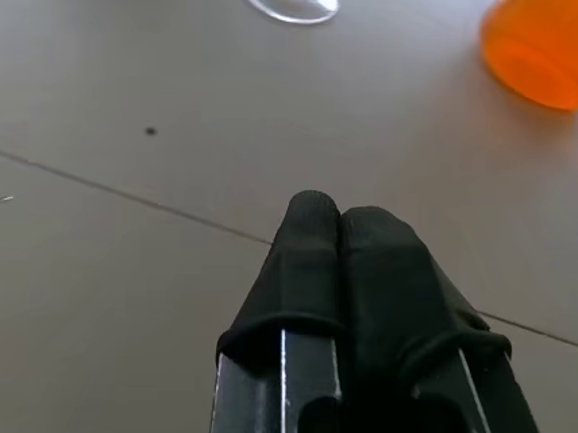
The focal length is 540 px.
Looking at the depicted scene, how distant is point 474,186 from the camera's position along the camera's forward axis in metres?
0.30

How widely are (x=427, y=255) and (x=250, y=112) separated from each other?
222 millimetres

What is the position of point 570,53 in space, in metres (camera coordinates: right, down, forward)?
(0.186, -0.108, 0.343)

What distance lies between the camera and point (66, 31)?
27.8 cm

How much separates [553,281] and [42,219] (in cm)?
24.1

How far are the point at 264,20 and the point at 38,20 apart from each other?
0.442 ft

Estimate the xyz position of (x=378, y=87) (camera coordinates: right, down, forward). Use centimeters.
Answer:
(5.7, -8.2, 33.1)

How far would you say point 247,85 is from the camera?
0.962 feet

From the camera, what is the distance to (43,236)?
20.4 centimetres

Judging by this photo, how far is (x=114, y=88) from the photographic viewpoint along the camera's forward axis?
262mm

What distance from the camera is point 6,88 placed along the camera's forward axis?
0.24 meters

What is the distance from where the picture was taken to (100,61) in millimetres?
272

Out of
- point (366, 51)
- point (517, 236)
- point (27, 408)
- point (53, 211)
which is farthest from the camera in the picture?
point (366, 51)

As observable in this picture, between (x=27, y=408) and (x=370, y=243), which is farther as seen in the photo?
(x=27, y=408)

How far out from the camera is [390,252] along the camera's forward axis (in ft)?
0.23

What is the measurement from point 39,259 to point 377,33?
0.27m

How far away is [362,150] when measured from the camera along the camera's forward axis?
289 mm

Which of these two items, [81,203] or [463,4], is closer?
[81,203]

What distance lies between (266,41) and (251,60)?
0.02m

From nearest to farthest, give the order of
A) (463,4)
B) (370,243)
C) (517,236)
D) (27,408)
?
(370,243), (27,408), (517,236), (463,4)

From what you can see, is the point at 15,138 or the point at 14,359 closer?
the point at 14,359

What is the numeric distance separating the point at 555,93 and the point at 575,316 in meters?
0.18

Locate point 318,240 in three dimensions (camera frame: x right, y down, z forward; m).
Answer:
(0.004, 0.003, 0.077)
